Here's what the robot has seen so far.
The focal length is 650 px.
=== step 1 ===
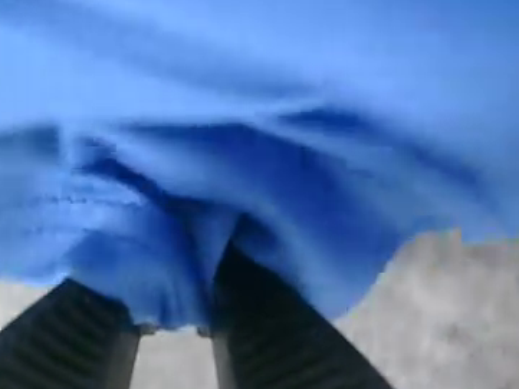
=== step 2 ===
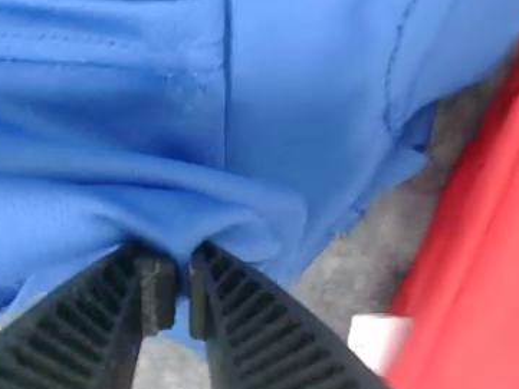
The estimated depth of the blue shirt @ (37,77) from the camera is 13.7 cm.
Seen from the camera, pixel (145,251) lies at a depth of 12.7 cm.
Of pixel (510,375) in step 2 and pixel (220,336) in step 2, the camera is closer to pixel (220,336) in step 2.
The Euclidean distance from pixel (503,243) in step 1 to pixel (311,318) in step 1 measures 4.2 cm.
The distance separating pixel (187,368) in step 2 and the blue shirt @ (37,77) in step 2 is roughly 9.4 cm.
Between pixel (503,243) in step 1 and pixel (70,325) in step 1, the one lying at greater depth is pixel (503,243) in step 1.
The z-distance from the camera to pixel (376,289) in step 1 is 13.3 cm.
